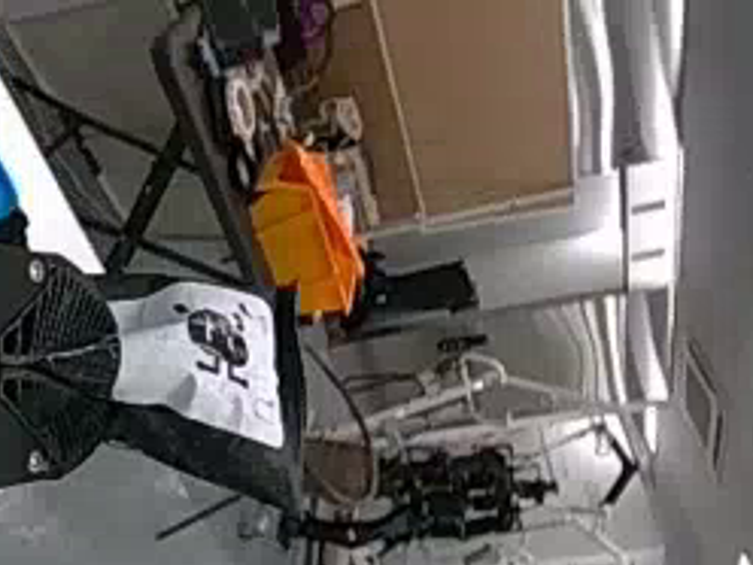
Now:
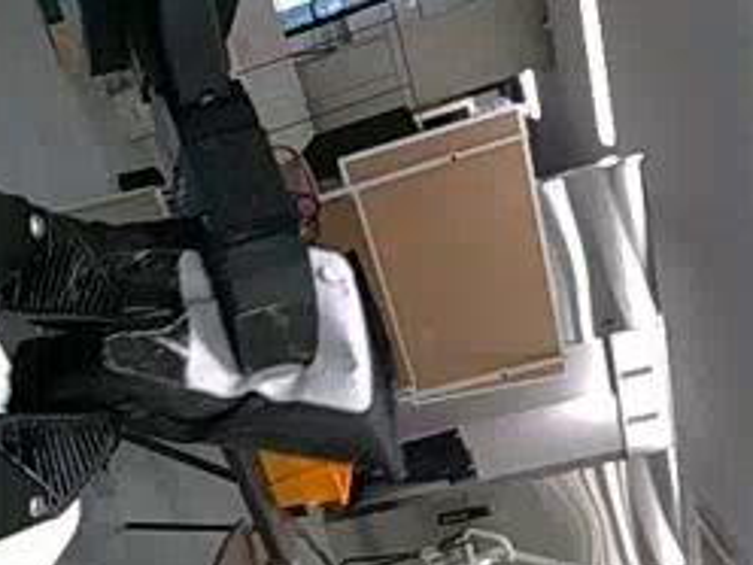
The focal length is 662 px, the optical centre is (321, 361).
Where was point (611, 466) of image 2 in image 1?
[611, 299]
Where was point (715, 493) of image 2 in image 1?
[707, 330]
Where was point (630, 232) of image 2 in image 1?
[664, 51]
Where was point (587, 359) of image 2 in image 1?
[600, 192]
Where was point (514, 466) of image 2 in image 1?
[515, 298]
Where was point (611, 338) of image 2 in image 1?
[628, 170]
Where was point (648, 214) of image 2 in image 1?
[686, 33]
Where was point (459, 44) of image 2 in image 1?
out of view
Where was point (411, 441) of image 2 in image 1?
[416, 271]
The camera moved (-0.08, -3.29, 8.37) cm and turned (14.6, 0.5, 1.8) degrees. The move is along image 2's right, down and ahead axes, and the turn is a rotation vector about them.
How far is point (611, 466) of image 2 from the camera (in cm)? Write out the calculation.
Same point in image 1: (611, 299)
Lens distortion: small
Without the rotation = (611, 299) rotated by (-14.6, -0.5, -1.8) degrees = (607, 460)
Parallax in y = 460 − 466 = -6 px, too small to triangulate
Estimated depth ≈ 505.7 cm
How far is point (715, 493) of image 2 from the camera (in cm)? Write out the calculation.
Same point in image 1: (707, 330)
Lens distortion: small
Without the rotation = (707, 330) rotated by (-14.6, -0.5, -1.8) degrees = (708, 488)
Parallax in x = 708 − 715 = -7 px, too small to triangulate
Estimated depth ≈ 436.5 cm
